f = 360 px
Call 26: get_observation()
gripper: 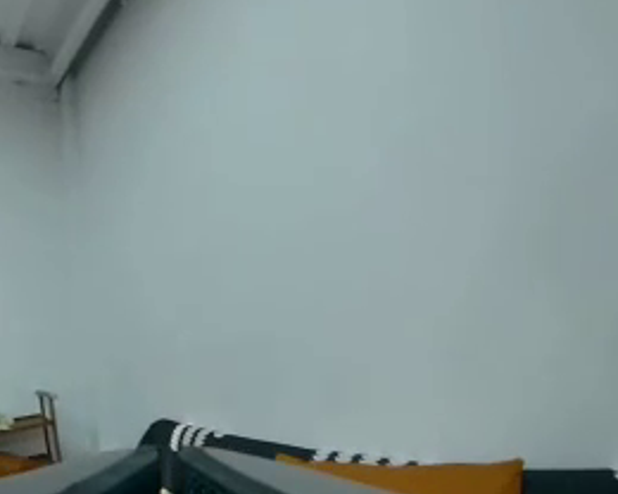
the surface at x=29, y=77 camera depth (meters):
1.7
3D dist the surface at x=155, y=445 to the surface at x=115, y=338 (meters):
0.5
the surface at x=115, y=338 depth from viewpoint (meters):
1.4
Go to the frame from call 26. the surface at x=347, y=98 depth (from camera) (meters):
0.9
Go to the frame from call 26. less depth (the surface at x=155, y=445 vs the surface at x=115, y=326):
surface at x=155, y=445
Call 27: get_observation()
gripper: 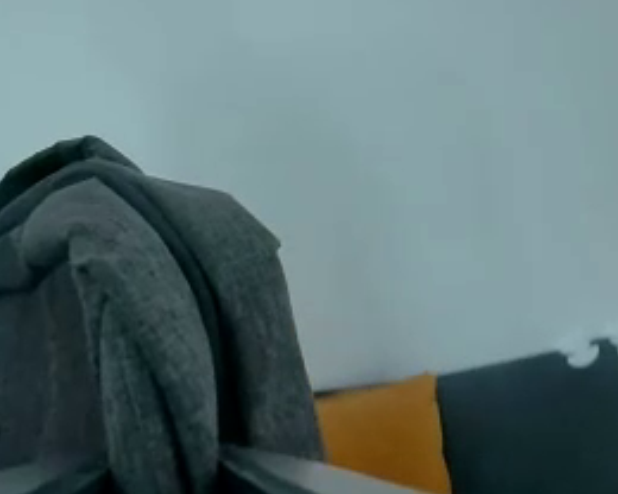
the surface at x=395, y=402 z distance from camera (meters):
0.4
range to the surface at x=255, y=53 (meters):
0.4
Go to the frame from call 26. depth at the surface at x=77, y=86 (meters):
1.8
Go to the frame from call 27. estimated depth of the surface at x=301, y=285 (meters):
0.5
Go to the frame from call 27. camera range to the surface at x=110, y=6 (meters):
0.4
